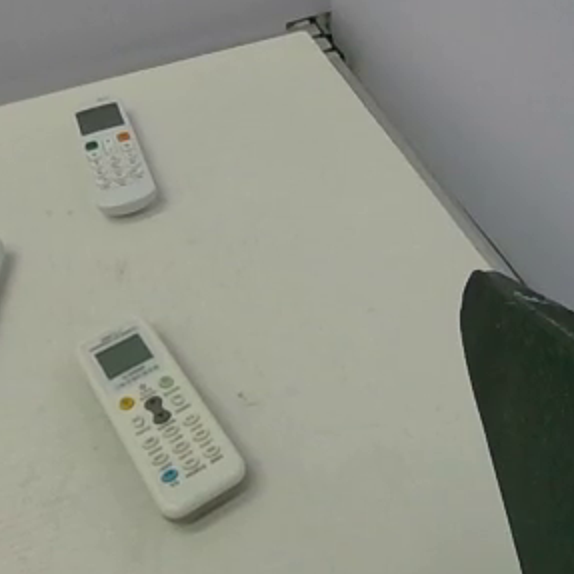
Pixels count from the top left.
depth from camera for the remote control @ (189,461)
A. 419 millimetres
B. 1827 millimetres
C. 3816 millimetres
D. 875 millimetres
Answer: A
Tell me how wide the remote control @ (189,461) is.
A. 49 millimetres
B. 140 millimetres
C. 83 millimetres
D. 236 millimetres
Answer: A
